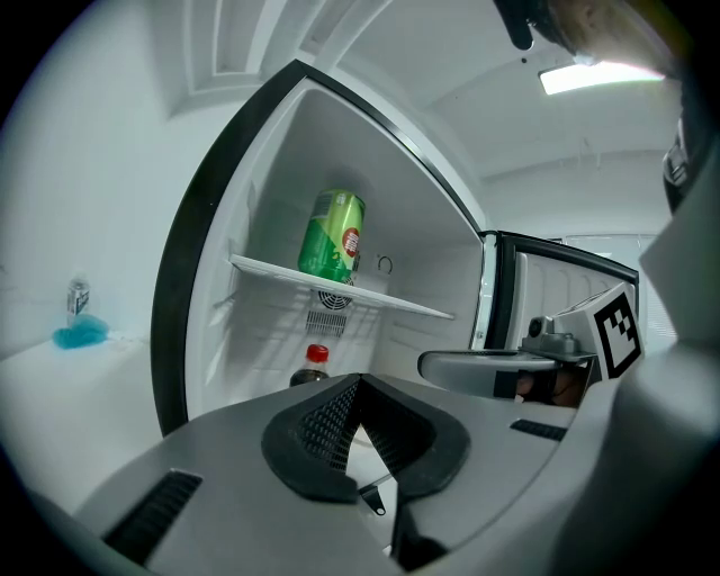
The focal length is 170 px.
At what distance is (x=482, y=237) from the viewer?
0.29m

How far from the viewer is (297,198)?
25.6cm

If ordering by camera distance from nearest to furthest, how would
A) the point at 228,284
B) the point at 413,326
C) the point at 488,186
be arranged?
the point at 228,284
the point at 413,326
the point at 488,186

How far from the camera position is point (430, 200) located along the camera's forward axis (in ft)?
0.71

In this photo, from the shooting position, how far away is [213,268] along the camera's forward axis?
7.1 cm

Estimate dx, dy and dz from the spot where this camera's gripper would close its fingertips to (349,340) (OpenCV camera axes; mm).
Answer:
(-32, 62, 263)

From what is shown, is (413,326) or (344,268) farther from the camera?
(413,326)

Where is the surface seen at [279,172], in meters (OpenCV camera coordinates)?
(-0.111, -0.160, 0.194)

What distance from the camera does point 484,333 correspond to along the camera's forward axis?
258 millimetres

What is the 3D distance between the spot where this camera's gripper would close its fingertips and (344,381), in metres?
0.02

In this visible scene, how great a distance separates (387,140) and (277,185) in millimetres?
176

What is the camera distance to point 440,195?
19.9 centimetres

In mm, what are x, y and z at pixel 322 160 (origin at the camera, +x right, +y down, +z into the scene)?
(-46, -156, 174)

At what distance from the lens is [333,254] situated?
0.18 m

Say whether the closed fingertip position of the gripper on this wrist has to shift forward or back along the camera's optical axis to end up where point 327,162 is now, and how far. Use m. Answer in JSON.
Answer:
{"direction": "forward", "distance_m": 0.067}

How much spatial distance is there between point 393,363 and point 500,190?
3.06 m

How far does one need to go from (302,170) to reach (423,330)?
364 mm

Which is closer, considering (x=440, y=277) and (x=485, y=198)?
(x=440, y=277)

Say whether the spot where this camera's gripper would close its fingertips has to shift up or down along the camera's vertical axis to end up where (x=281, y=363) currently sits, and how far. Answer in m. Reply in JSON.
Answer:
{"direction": "down", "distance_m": 0.087}

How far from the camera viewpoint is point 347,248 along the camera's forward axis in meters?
0.18

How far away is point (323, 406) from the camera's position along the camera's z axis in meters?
0.07

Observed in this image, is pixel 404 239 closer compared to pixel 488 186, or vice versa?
pixel 404 239

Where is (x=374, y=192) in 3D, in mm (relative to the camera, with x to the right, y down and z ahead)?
(20, -138, 224)

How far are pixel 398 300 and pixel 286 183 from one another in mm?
234

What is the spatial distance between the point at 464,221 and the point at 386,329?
0.30m

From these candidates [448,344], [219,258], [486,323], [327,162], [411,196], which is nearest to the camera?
[219,258]

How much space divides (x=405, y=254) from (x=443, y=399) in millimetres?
380
